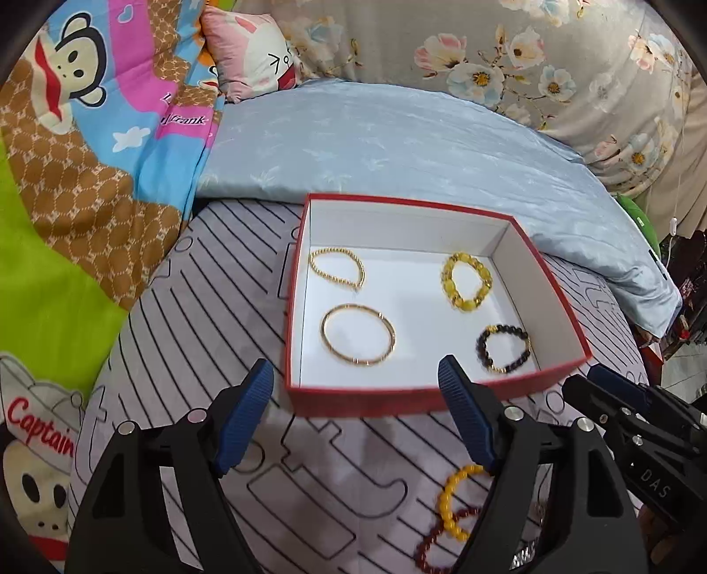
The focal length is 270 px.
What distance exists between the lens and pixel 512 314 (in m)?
0.253

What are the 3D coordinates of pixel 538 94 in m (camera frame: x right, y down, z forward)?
(0.710, -0.740, 0.661)

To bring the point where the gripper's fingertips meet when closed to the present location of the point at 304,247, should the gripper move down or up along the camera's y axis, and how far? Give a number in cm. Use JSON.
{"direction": "up", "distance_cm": 6.7}

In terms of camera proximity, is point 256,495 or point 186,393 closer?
point 256,495

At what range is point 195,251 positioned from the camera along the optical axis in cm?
26.0

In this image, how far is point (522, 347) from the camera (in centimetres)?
22.4

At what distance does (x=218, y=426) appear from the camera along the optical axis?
6.6cm

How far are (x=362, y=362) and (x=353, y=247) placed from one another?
13.1 cm

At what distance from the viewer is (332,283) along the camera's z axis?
9.92 inches

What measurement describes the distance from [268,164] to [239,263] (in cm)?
15.5

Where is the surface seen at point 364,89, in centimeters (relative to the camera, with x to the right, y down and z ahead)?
(3.5, -65.1, 72.3)

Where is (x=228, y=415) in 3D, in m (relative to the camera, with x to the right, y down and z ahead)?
(-0.039, 0.040, 0.071)

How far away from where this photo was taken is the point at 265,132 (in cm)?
40.8

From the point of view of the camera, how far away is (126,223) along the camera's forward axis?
0.244 meters

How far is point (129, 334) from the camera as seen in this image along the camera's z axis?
7.21 inches

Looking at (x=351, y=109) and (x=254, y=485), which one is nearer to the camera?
(x=254, y=485)

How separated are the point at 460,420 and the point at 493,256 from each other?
27.1 centimetres

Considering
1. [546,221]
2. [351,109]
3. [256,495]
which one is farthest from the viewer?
[351,109]

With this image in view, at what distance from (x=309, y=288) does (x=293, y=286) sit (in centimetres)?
8.0

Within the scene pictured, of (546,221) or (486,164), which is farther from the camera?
(486,164)

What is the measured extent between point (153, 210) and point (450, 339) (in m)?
0.368

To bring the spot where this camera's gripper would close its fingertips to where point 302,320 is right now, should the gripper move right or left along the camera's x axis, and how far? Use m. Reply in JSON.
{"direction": "left", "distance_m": 0.040}

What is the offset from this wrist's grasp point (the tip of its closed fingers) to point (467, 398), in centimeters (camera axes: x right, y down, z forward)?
(3.9, 0.4, -4.8)

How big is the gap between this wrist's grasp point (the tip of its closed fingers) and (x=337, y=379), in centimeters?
7.1

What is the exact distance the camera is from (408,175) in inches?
13.65

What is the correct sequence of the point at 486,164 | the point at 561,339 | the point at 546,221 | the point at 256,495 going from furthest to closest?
the point at 486,164 > the point at 546,221 > the point at 561,339 > the point at 256,495

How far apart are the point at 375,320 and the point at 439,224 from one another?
4.87 inches
